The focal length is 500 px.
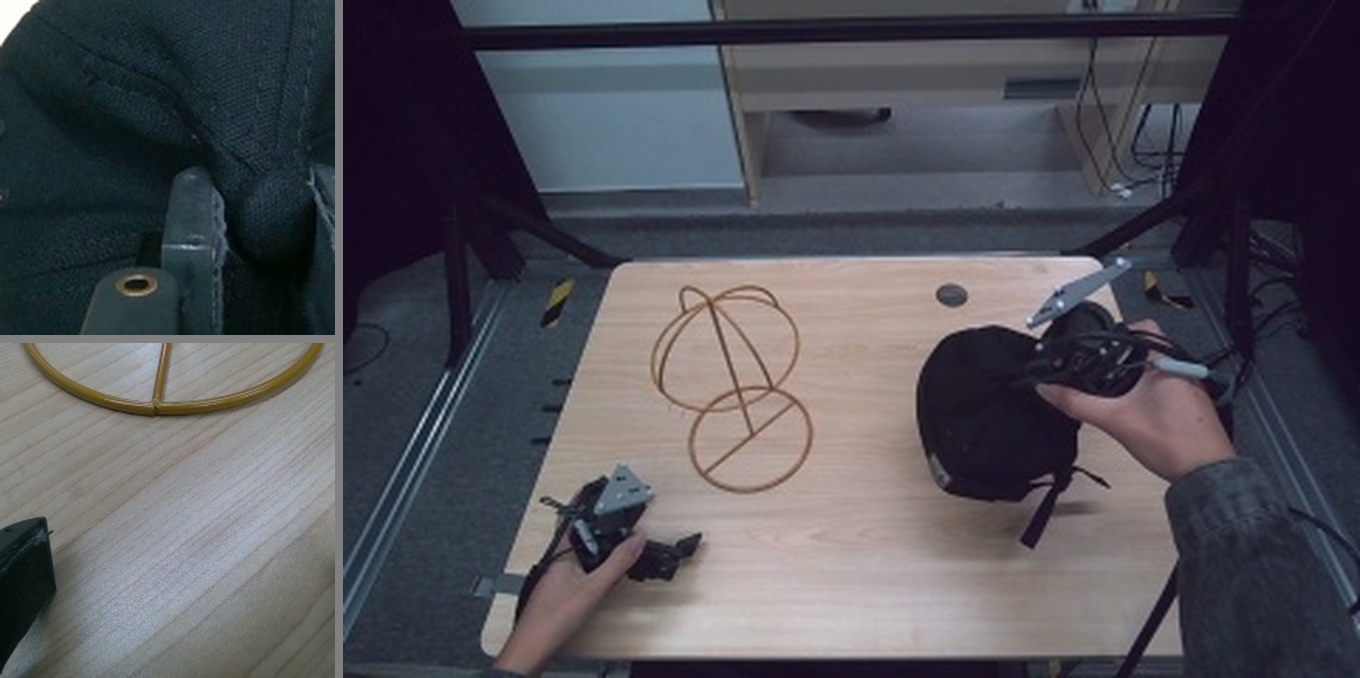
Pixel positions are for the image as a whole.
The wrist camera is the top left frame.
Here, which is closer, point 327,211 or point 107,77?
point 327,211

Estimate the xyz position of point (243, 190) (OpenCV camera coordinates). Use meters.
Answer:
(0.015, 0.004, 0.095)

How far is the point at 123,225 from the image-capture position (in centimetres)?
12.0

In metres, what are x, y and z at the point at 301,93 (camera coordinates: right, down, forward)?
(0.028, -0.016, 0.104)

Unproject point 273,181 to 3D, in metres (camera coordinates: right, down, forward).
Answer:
(0.020, 0.003, 0.093)

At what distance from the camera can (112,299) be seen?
0.07m

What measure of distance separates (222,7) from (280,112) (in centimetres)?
2.9

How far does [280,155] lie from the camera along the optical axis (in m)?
0.10

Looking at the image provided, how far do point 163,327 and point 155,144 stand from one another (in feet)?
0.20

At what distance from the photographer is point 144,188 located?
0.12 meters

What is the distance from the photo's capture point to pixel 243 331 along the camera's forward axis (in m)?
0.10

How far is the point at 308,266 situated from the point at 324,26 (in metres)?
0.05

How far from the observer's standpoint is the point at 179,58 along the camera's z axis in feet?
0.36

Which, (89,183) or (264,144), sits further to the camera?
(89,183)

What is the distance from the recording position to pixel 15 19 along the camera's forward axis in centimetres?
34.2

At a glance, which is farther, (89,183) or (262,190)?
(89,183)

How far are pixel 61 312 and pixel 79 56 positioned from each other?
6.1 cm

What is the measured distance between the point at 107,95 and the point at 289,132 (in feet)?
0.15

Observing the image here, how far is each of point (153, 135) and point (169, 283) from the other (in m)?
0.05

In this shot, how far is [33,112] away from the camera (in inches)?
5.48

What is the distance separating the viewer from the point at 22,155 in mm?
138
